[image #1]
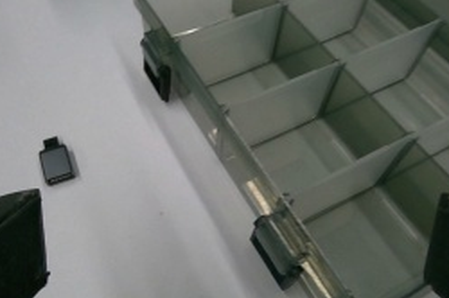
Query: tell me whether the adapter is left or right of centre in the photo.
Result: Left.
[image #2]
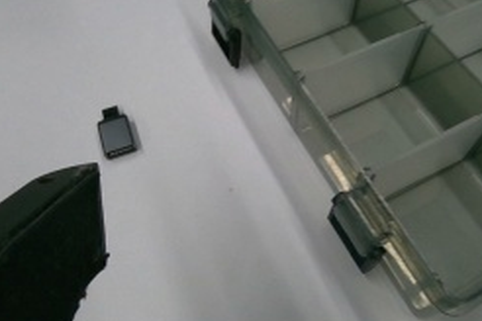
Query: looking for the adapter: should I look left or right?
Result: Left.
